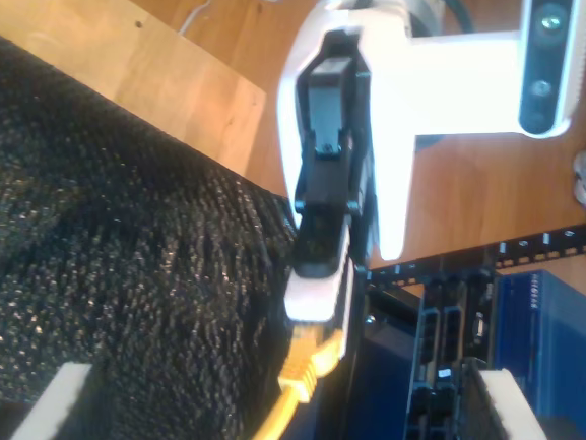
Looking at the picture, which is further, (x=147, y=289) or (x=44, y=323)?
(x=147, y=289)

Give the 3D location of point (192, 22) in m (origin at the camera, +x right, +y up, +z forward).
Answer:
(-0.287, 0.563, 1.778)

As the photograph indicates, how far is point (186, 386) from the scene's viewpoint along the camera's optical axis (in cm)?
55.7

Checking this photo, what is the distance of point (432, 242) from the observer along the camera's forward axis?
2.141 metres

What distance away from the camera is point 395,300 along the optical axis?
749 millimetres

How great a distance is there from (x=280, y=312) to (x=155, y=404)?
6.19 inches

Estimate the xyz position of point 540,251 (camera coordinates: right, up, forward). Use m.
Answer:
(0.226, -0.029, 0.568)

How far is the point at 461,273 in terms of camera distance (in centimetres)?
60.4

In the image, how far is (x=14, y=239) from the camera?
48.5cm

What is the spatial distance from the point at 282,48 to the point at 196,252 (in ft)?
4.963

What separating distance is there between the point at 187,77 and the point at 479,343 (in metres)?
0.441

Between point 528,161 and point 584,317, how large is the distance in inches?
86.92

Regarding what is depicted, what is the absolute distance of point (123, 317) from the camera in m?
0.530

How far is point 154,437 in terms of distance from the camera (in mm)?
533

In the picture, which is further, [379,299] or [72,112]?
[379,299]

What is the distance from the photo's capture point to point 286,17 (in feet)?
6.611

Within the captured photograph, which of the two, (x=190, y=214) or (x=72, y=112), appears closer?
(x=72, y=112)
